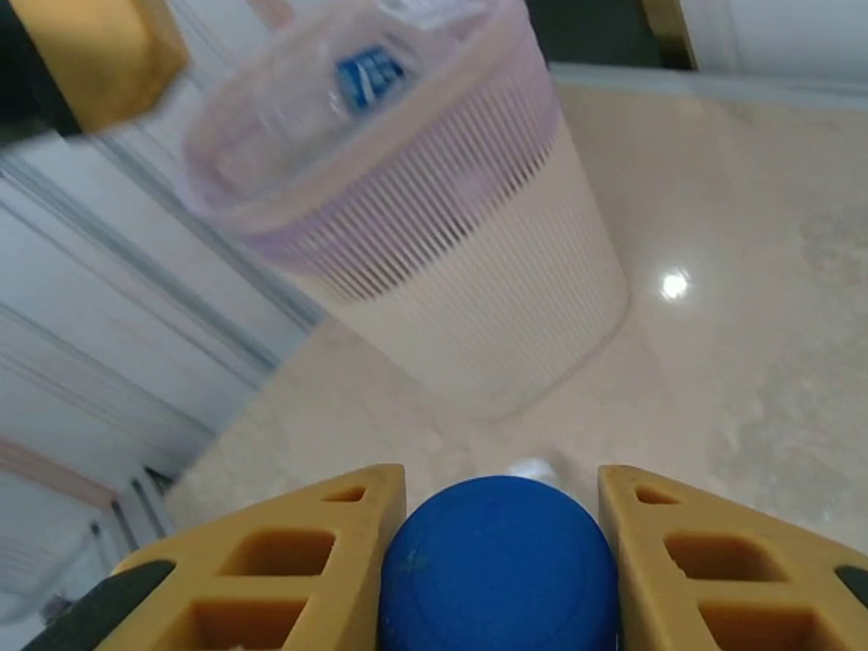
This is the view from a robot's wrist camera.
the bin how wide
[inches] A rough figure will do. Just the number. Answer: 8
How long is it, the bin? [inches] A rough figure will do. Just the number. Answer: 14
